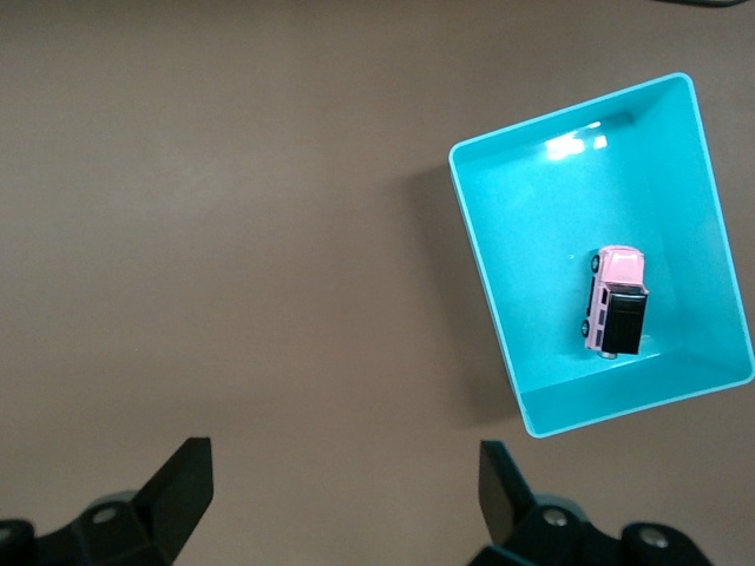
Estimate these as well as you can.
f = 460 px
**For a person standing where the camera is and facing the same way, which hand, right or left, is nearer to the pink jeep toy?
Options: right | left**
right

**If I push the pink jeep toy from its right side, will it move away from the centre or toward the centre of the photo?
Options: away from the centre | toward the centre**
toward the centre

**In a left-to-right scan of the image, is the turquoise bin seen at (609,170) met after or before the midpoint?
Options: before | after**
after

